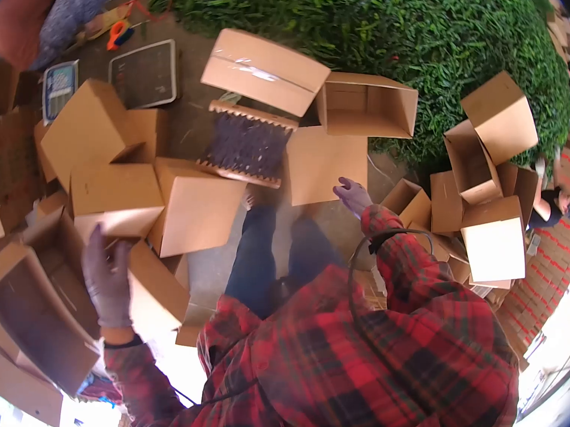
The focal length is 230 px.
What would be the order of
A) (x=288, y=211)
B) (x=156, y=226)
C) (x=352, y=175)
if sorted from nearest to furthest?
(x=156, y=226), (x=352, y=175), (x=288, y=211)

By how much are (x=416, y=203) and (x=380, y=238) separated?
744 millimetres

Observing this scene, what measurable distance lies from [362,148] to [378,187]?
0.41 metres

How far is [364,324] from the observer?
244 mm

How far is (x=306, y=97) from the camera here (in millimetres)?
654

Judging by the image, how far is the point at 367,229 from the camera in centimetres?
45.6

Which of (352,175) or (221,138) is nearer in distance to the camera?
(221,138)

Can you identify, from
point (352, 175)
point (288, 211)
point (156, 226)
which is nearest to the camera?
point (156, 226)

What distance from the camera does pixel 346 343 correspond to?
222mm

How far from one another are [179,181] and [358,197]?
51.0 centimetres

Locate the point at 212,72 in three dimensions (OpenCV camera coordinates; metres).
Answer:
(-0.211, -0.420, 0.568)

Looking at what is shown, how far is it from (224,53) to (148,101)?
1.434 ft

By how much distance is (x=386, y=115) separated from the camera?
2.977ft

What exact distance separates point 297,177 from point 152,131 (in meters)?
0.59

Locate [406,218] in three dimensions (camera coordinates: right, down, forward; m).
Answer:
(0.606, 0.022, 1.038)

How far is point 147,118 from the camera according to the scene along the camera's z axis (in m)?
0.69

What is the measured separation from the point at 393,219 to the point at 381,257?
8.7cm

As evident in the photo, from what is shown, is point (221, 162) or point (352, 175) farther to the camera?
point (352, 175)

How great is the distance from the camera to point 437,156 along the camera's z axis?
3.496ft

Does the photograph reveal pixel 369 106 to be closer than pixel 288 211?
Yes

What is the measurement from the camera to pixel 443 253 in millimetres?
777

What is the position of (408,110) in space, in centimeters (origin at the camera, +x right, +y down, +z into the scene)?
(46.0, -38.0, 70.6)

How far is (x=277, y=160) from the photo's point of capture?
81.0 centimetres
